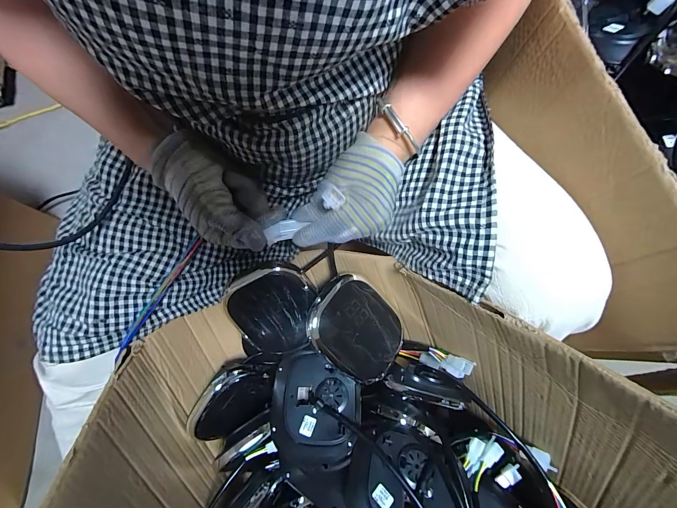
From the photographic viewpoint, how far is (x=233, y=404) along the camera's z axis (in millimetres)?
469

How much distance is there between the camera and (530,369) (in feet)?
0.997

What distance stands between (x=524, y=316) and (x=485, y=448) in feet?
0.758

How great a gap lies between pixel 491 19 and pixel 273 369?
498 millimetres

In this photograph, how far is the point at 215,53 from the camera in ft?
0.629

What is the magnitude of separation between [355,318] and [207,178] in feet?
0.788

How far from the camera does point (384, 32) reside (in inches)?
8.33

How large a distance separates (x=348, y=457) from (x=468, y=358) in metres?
0.194

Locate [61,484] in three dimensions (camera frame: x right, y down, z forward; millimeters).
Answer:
(-205, 170, 231)

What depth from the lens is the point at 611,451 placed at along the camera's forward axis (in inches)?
10.94

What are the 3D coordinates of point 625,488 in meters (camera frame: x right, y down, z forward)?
(0.265, 0.217, 0.288)

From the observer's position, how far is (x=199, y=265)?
37.9 centimetres

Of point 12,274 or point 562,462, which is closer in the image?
point 562,462

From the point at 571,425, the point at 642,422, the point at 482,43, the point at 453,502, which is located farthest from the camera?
the point at 453,502

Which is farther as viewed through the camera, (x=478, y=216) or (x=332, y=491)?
(x=332, y=491)

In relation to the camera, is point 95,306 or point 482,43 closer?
point 482,43

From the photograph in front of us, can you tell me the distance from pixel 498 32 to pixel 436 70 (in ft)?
0.187

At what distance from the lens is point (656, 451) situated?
0.760 feet

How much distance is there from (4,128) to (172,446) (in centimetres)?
108.7

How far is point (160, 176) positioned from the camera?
0.283m

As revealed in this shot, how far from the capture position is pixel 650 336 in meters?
0.250

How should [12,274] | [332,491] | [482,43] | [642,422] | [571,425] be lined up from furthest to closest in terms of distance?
[12,274] → [332,491] → [571,425] → [482,43] → [642,422]

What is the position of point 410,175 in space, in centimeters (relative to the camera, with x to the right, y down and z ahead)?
(7.6, -8.3, 33.0)
